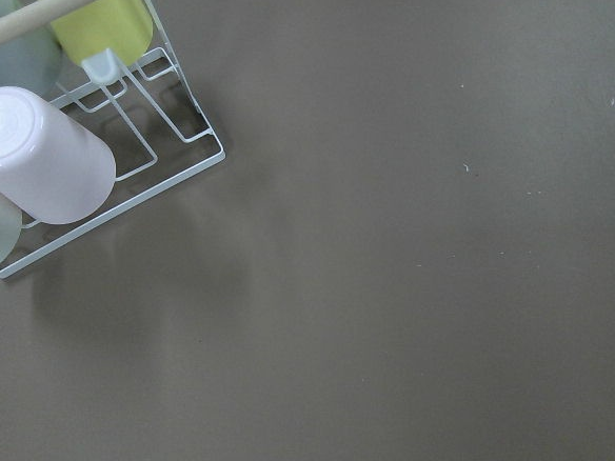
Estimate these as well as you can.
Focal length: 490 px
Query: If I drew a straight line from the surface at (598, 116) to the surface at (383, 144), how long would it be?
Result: 21.1 cm
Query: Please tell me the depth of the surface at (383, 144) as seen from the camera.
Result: 46.2 cm
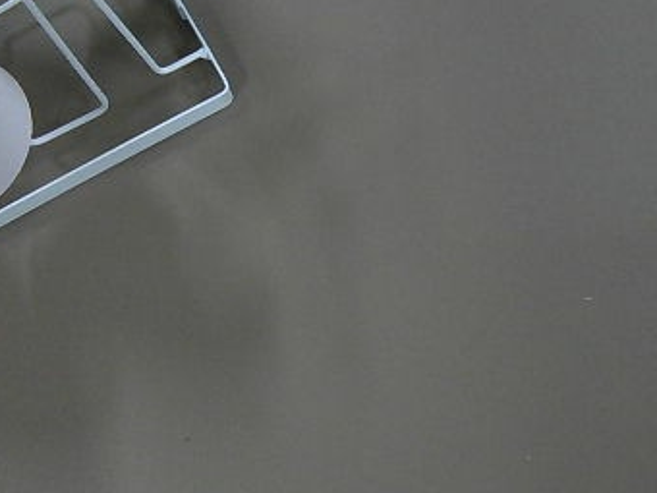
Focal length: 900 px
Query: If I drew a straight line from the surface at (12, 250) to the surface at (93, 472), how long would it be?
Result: 11.5 cm
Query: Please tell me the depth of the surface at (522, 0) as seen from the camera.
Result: 46.7 cm
